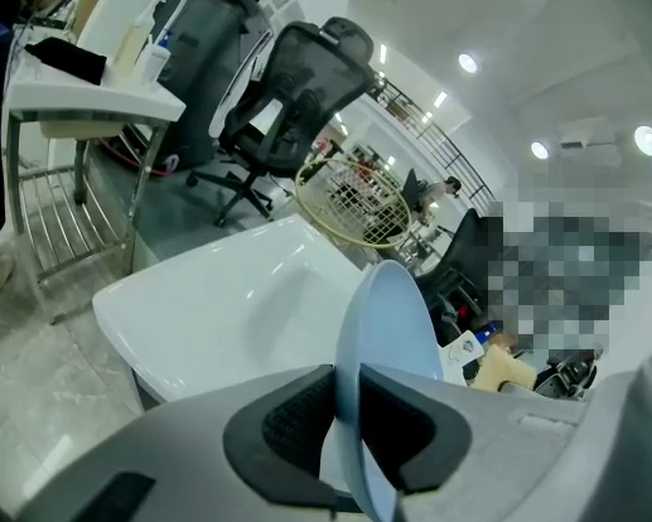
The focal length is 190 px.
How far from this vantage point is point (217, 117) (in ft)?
3.054

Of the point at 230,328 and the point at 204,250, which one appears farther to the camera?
the point at 204,250

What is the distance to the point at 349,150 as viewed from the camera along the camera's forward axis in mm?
4050

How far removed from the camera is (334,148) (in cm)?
97.1

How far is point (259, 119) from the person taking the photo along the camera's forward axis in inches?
27.72

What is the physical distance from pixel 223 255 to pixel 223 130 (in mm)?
917

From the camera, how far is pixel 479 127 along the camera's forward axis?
309.7 cm

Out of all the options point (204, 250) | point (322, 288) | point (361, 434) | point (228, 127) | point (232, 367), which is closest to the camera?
point (361, 434)

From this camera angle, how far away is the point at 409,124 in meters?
3.606

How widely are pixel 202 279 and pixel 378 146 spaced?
4.733 m

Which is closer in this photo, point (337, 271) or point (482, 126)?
point (337, 271)

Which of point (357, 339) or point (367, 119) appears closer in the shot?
point (357, 339)

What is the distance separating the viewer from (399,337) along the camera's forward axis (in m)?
0.166

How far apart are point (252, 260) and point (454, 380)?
1.886 ft

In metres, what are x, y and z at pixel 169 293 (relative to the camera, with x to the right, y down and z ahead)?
(-0.127, 0.025, 0.131)

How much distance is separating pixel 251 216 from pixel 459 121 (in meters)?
5.010

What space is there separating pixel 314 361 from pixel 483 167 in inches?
216.15

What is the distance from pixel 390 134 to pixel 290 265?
15.064ft

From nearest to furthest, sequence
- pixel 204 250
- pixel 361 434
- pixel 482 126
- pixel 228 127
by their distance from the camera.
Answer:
pixel 361 434 < pixel 204 250 < pixel 228 127 < pixel 482 126

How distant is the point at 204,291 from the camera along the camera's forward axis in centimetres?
16.0

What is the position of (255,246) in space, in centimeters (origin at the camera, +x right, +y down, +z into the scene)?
(-9.9, -2.1, 26.2)

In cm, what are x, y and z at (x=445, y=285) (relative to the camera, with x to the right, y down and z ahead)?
(24.9, 5.0, 35.1)

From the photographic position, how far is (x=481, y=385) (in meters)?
0.170
